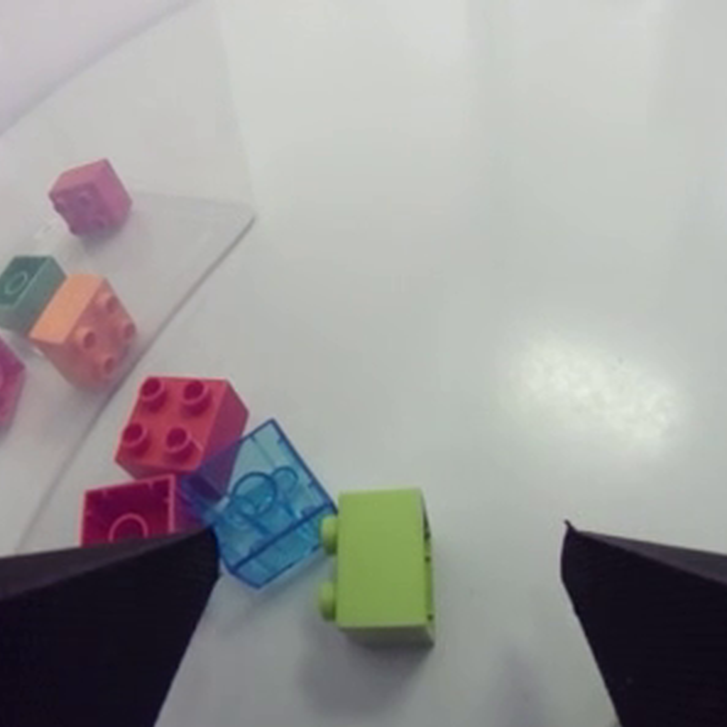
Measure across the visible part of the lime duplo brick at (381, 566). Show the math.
Physical size ≈ 2.1 cm
Opposite edges: (334, 566), (432, 566)
Size in the image = 432 - 334 = 98 px
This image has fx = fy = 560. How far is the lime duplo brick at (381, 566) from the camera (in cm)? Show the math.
Depth = focal length × physical size / size in the image = 560 × 2.1 / 98 = 12.0 cm
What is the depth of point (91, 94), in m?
0.131
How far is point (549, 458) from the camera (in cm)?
15.6
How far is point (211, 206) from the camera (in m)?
0.208
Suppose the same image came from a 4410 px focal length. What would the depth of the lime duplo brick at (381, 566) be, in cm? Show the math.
Depth = focal length × physical size / size in the image = 4410 × 2.1 / 98 = 94.5 cm
